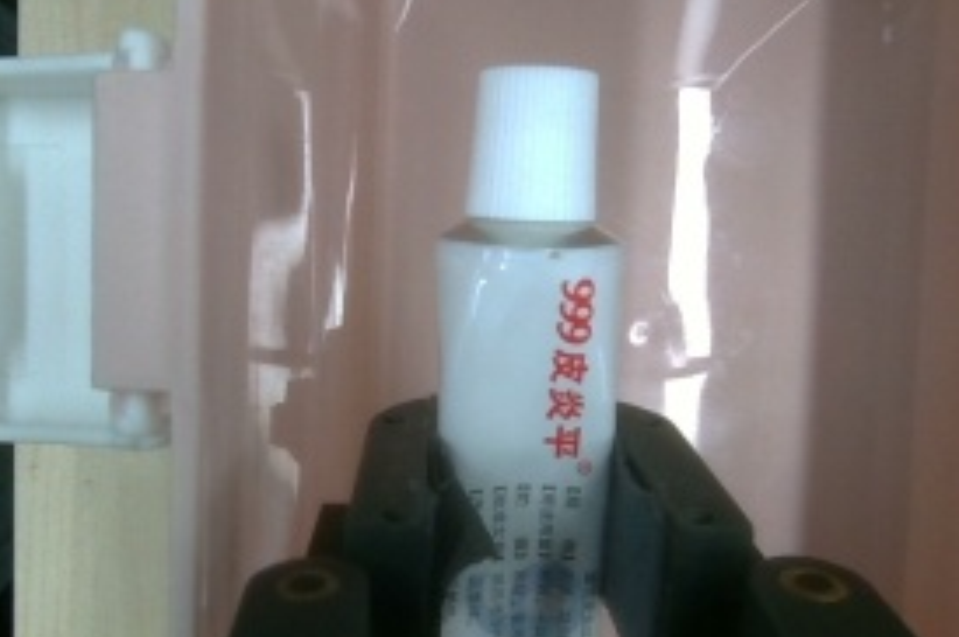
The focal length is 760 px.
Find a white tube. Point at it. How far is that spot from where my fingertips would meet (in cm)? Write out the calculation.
Where the fingertips would meet: pixel (503, 453), depth ≈ 11.2 cm
White tube: pixel (526, 393), depth ≈ 8.7 cm
Ahead = object depth - fingertip depth = 8.7 - 11.2 = -2.5 cm
Right of the fingertips ≈ 0.1 cm
Down from the fingertips ≈ -0.8 cm
Distance = sqrt(ahead^2 + right^2 + down^2) = sqrt((-2.5)^2 + 0.1^2 + (-0.8)^2) = 2.6 cm
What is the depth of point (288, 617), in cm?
6.5
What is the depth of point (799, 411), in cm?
19.6
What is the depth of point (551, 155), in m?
0.086
